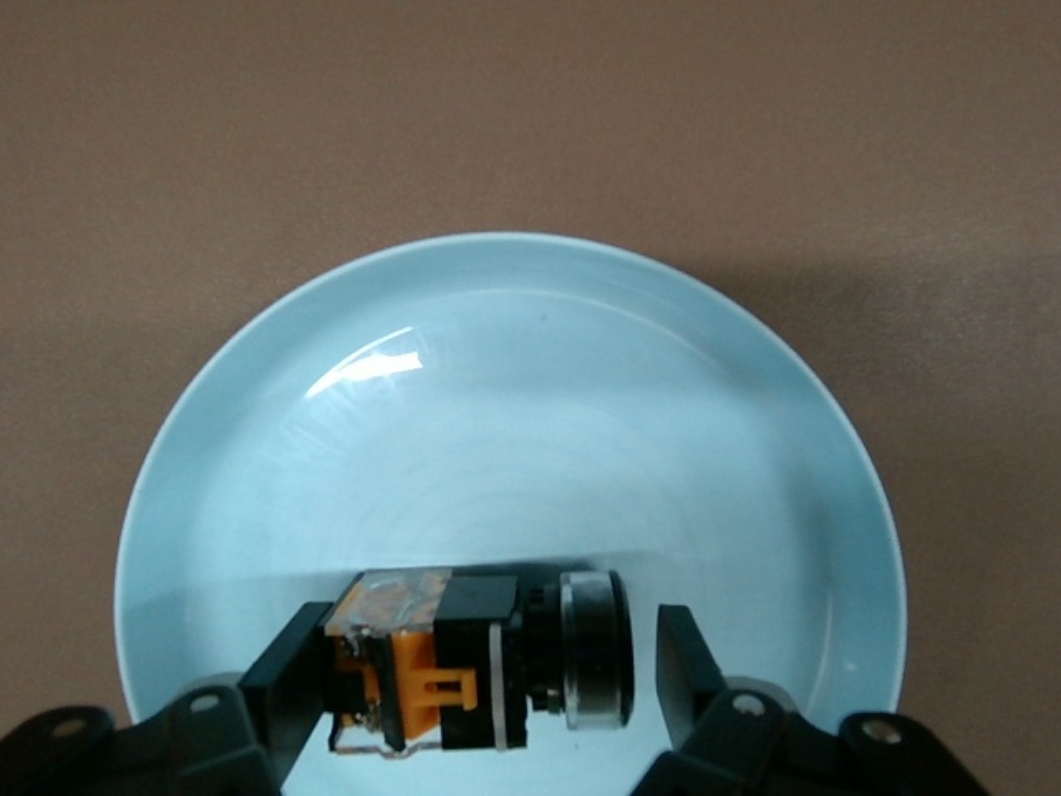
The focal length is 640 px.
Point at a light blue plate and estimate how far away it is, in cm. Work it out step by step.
Pixel: (466, 398)
Opposite edges: (128, 514), (889, 514)
Apparent size = 889 − 128 = 761 px
Real size ≈ 17.6 cm
Depth = focal length × real size ÷ apparent size = 640 × 17.6 ÷ 761 = 14.8 cm
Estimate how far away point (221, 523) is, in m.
0.159
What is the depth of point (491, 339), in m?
0.154
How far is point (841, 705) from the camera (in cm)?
15.5
